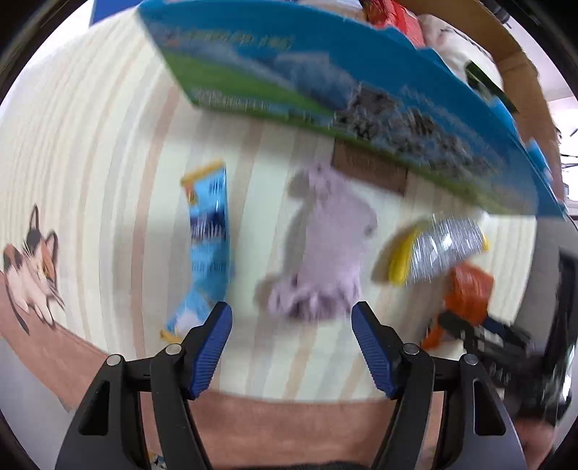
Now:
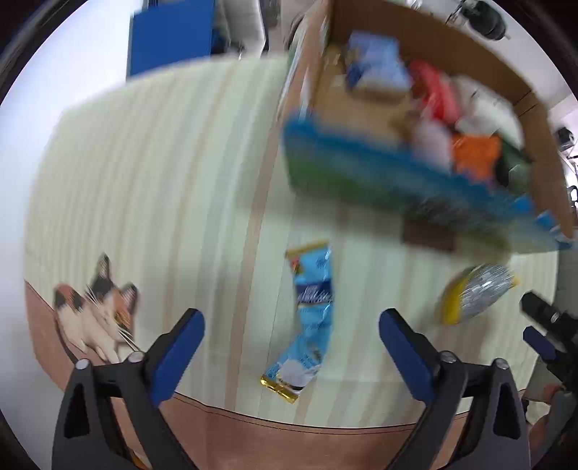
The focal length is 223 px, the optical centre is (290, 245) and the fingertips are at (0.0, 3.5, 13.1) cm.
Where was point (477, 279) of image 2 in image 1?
[436, 234]
